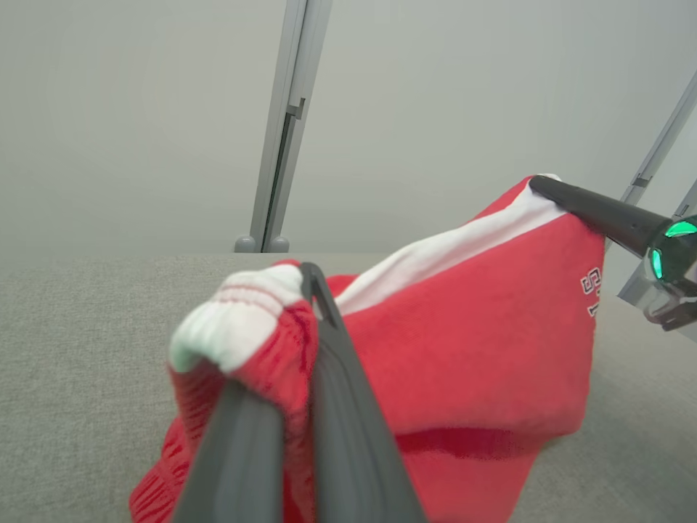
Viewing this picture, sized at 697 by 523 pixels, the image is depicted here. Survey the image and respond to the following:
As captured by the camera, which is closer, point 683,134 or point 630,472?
point 630,472

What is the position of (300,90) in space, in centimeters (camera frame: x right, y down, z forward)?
(-7.7, -28.0, 57.1)

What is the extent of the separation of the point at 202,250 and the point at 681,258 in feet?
2.033

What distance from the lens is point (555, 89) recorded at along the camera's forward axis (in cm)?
79.2

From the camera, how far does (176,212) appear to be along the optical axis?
0.577 m

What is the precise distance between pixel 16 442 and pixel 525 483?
27.4cm

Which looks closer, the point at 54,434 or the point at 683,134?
the point at 54,434

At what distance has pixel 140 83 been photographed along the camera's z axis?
46.0 centimetres

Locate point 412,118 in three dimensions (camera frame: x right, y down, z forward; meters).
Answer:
(0.121, -0.269, 0.686)

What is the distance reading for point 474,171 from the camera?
0.822 m

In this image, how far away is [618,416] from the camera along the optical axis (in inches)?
12.07

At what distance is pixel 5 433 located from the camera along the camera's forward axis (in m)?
0.148

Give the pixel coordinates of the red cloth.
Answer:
(479, 327)

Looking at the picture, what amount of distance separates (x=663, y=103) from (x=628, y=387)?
98.8 centimetres

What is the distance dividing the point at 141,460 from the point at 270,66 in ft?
1.784

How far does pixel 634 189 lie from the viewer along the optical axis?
1088 mm

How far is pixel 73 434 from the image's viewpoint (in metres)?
0.159
